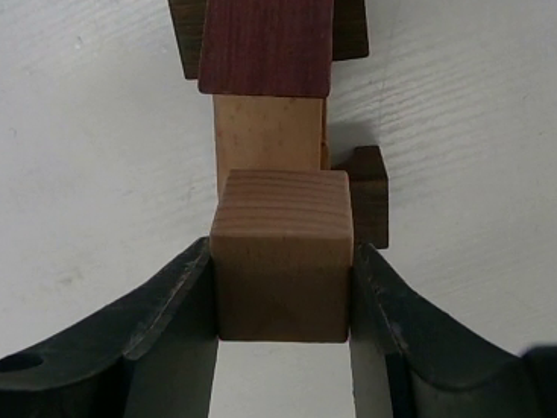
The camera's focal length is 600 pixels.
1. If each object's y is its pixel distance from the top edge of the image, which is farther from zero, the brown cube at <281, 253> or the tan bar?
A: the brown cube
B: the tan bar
A: the brown cube
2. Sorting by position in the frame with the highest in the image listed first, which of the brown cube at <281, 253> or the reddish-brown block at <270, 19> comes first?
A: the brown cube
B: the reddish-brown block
B: the reddish-brown block
